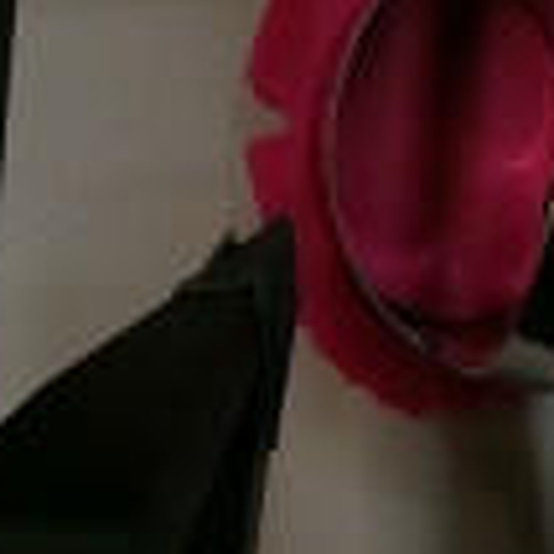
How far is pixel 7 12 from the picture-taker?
19.0 centimetres

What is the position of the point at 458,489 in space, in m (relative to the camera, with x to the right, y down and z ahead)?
(0.035, 0.030, 0.154)

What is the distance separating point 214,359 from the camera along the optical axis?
99 mm

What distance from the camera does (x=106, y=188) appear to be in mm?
178

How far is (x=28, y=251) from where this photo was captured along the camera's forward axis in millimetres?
181

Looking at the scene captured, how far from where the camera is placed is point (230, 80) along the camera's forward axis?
0.572ft

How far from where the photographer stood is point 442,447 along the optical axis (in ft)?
0.511

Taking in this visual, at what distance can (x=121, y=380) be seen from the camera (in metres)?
0.096

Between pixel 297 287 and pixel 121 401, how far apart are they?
0.183 feet

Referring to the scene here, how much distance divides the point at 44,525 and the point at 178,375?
0.076ft

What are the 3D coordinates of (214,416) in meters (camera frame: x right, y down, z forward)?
(-0.007, 0.012, 0.098)

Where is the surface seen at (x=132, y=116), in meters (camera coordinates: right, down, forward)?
(-0.031, -0.026, 0.179)

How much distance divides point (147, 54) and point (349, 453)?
0.256 ft

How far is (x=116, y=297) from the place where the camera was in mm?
174

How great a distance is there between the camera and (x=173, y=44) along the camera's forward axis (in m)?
0.179
